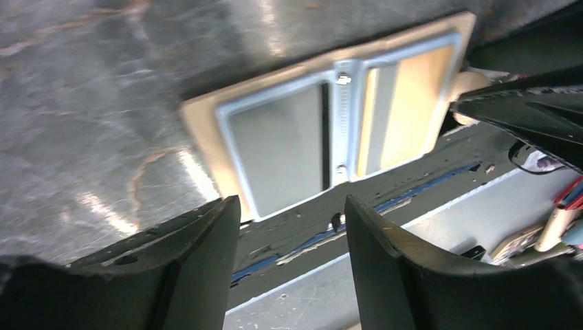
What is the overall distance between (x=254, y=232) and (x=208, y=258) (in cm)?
13.2

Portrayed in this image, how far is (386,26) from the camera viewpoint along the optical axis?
0.147 meters

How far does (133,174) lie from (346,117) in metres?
0.117

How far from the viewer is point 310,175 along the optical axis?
18.8 cm

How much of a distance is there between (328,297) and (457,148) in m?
0.238

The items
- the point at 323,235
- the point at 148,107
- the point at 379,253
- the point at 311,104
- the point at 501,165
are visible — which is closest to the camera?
the point at 379,253

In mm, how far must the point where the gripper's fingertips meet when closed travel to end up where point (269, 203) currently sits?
44

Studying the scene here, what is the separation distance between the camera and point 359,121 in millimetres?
174

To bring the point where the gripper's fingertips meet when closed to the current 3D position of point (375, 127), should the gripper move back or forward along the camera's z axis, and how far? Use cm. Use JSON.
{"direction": "forward", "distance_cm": 3.2}

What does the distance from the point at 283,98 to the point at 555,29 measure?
0.141 metres

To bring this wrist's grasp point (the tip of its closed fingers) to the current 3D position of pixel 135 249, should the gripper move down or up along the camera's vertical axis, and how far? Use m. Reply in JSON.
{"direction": "down", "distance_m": 0.034}

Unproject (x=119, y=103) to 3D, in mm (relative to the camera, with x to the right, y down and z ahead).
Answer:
(-74, -26, 123)

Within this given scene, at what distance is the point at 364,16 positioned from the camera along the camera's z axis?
0.139m

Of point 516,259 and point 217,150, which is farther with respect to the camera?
point 516,259

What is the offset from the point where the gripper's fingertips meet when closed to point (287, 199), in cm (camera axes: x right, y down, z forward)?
(-0.4, 0.4, 4.7)

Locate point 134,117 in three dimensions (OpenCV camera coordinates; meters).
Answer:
(-0.071, -0.022, 0.130)

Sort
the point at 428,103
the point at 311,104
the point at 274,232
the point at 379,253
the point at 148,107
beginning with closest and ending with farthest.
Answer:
the point at 379,253 < the point at 148,107 < the point at 311,104 < the point at 428,103 < the point at 274,232

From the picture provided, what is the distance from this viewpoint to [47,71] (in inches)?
4.17

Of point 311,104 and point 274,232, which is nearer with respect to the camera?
point 311,104

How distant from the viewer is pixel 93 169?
0.139m

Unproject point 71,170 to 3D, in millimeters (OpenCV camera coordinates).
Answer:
(-103, 2, 135)

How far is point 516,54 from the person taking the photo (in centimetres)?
16.7

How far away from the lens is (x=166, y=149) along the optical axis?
0.147 metres

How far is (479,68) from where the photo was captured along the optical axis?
0.184 metres

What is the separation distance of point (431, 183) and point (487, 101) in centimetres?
13.2

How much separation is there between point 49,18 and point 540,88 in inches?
7.72

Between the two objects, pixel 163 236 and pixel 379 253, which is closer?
pixel 379 253
